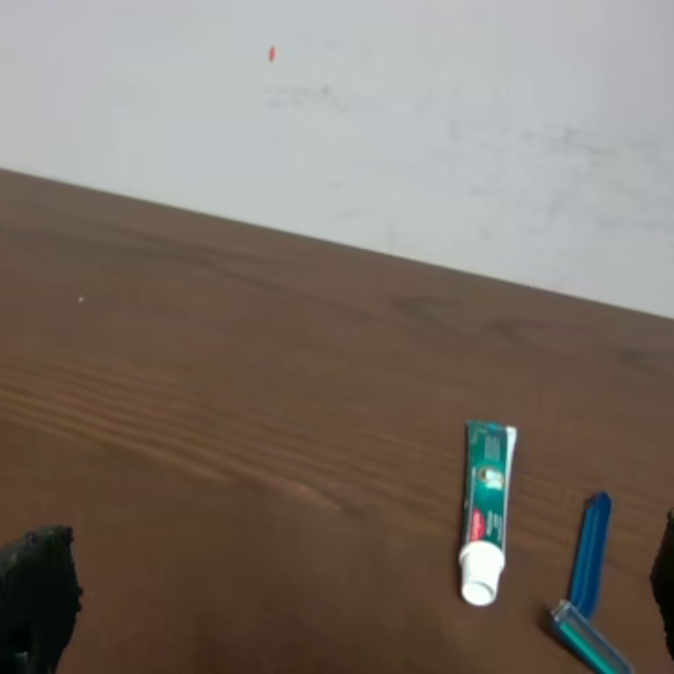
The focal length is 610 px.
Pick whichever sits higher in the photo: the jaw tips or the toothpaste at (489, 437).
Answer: The toothpaste at (489, 437)
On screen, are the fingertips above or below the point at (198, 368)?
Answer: Below
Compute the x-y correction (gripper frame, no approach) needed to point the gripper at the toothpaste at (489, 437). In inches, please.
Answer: 3.2 inches to the right; 5.7 inches down
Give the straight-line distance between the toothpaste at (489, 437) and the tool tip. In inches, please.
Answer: Approx. 11.4 inches
